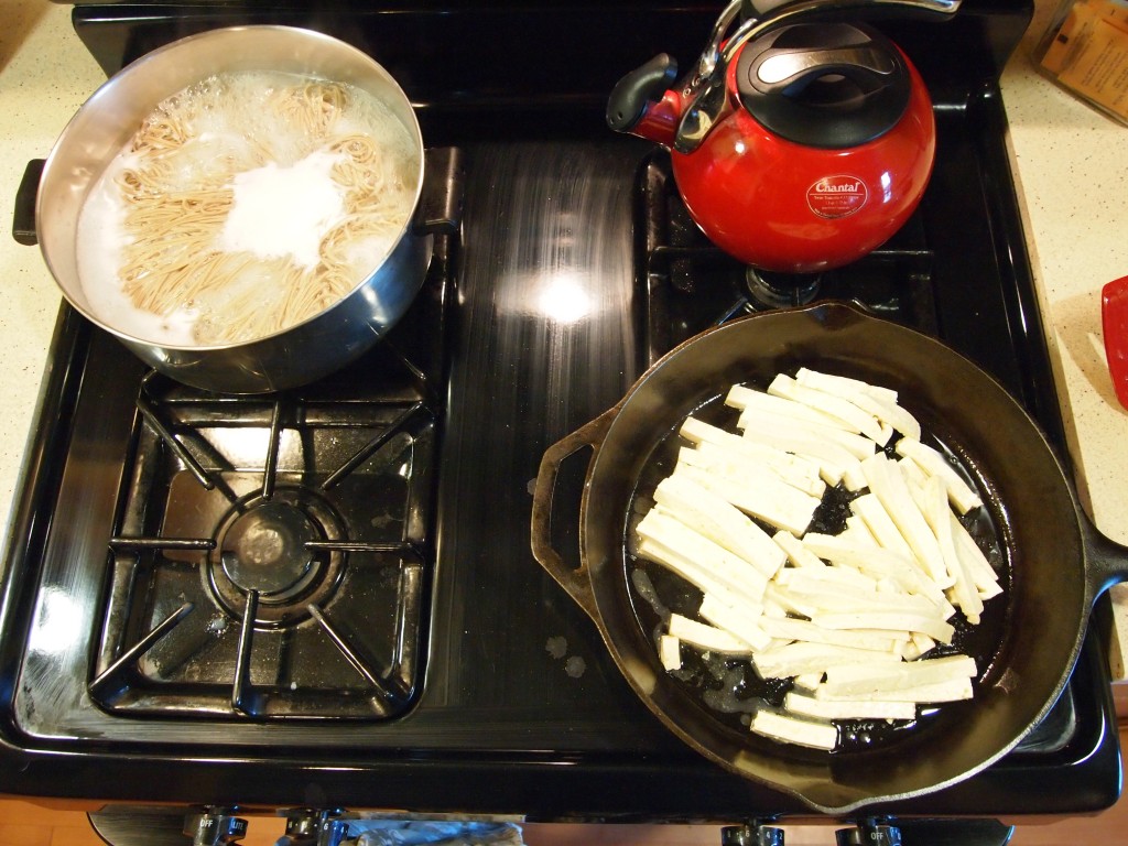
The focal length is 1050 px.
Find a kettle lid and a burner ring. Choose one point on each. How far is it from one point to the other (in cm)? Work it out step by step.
Kettle lid: at (824, 84), depth ~ 67.6 cm
Burner ring: at (275, 556), depth ~ 73.5 cm
Gap in the image plane ~ 48.3 cm
Depth gap = 73.5 - 67.6 = 5.9 cm
Distance = sqrt(gap in the image plane**2 + depth gap**2) = sqrt(48.3**2 + 5.9**2) = 48.7 cm
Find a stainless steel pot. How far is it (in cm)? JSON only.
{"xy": [123, 121], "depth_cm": 77.3}
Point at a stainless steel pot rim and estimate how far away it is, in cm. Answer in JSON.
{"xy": [255, 64], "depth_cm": 78.2}
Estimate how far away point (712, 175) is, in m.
0.714
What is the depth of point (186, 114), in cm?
78.6
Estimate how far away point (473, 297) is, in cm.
83.2
